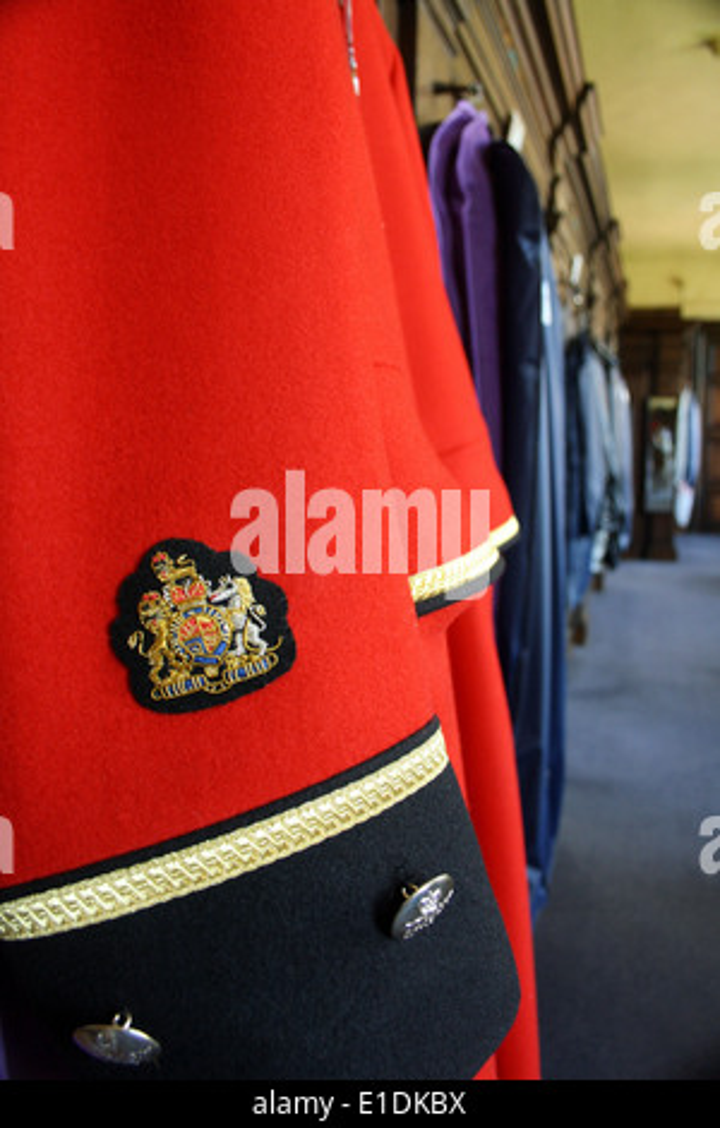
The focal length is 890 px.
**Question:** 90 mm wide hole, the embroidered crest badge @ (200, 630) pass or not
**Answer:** yes

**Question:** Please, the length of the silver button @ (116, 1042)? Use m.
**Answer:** 0.026 m

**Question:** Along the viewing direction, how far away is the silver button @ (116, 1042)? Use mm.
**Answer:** 267 mm

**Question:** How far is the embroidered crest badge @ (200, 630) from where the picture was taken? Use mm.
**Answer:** 263 mm

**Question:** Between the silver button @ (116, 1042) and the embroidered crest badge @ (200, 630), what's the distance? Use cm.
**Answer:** 12.7 cm

